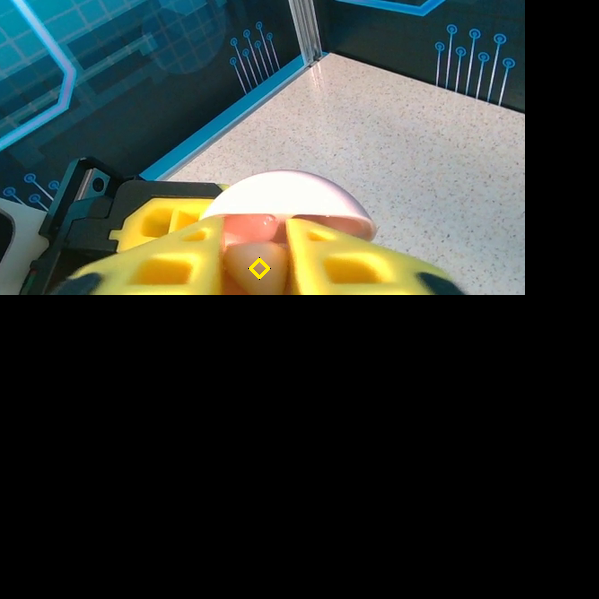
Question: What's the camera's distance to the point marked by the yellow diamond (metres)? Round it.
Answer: 0.08

